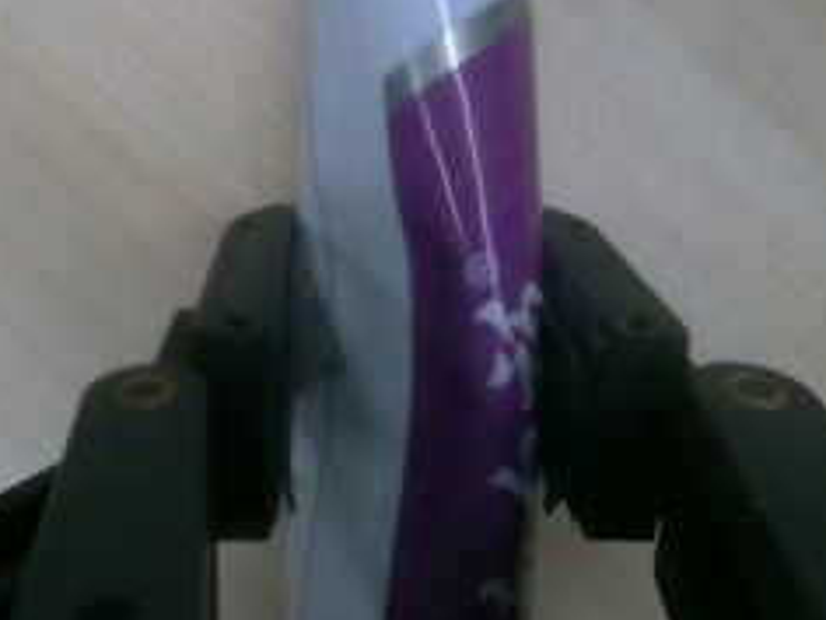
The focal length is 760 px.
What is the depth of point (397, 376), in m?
0.077
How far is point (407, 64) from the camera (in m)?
0.076
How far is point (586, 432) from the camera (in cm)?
7.3
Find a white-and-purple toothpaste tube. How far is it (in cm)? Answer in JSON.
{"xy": [418, 201], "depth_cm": 7.6}
